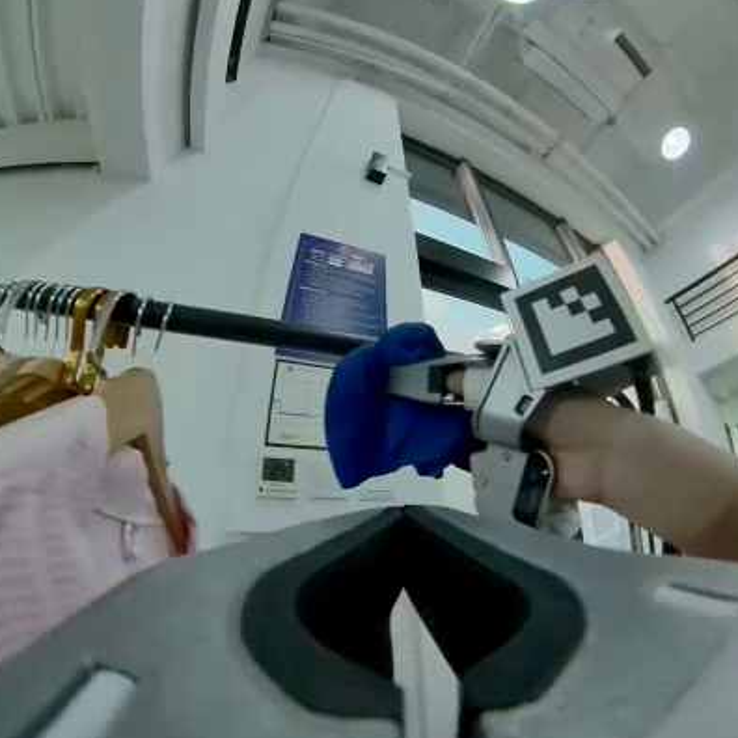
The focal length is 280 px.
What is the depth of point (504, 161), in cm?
258.2
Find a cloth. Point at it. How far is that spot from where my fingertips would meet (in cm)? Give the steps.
Where the fingertips would meet: at (423, 503), depth ≈ 11.0 cm
Cloth: at (388, 410), depth ≈ 23.1 cm
Forward = object depth - fingertip depth = 23.1 - 11.0 = 12.1 cm
Right of the fingertips ≈ -2.1 cm
Down from the fingertips ≈ -2.3 cm
Distance = √(forward² + right² + down²) = √(12.1² + (-2.1)² + (-2.3)²) = 12.5 cm
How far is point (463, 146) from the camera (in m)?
2.429
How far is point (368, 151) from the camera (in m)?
1.230
